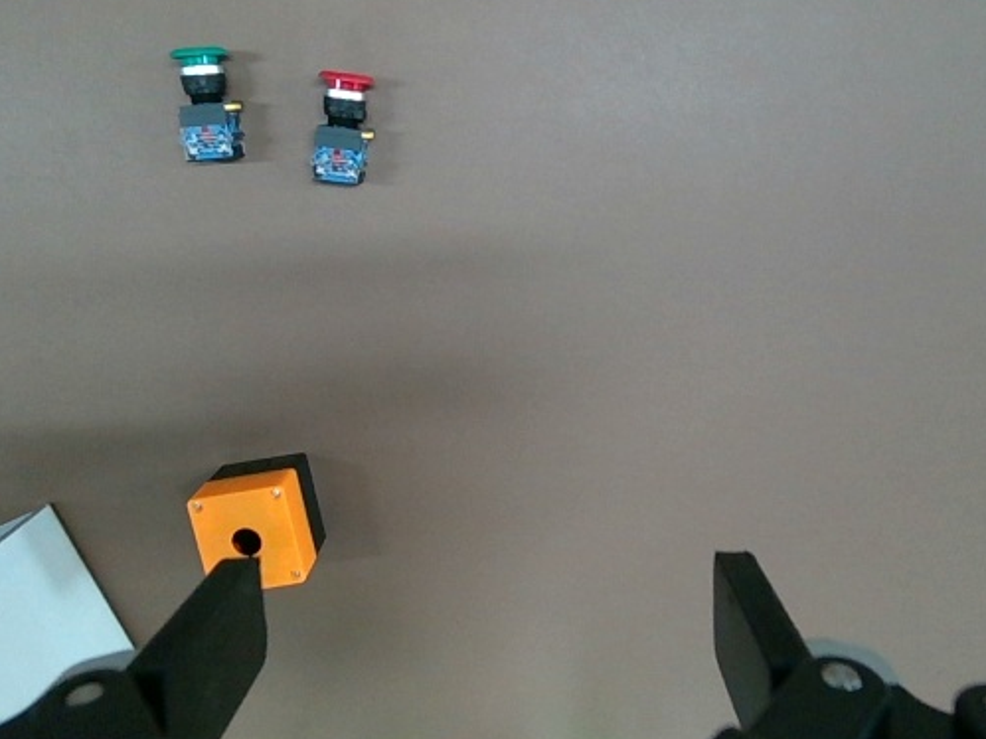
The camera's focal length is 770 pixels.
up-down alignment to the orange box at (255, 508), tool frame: down: 14 centimeters
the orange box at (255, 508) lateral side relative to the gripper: left
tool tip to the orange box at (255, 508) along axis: 38 centimeters
